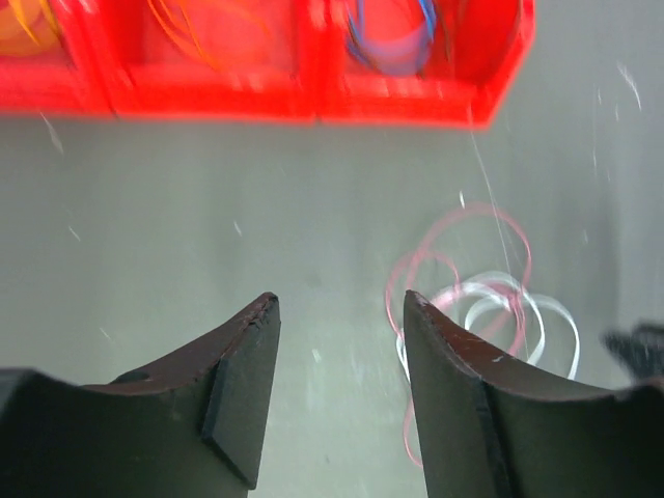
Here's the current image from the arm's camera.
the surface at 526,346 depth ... 32.6 cm
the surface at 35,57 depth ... 24.0 cm
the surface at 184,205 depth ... 27.6 cm
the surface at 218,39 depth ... 27.3 cm
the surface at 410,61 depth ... 29.1 cm
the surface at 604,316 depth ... 33.8 cm
